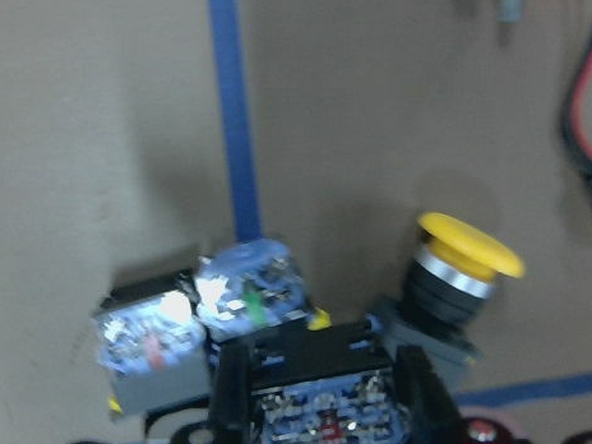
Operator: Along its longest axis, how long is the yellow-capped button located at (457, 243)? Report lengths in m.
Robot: Taking its longest dimension, the yellow-capped button located at (457, 243) measures about 0.037 m.
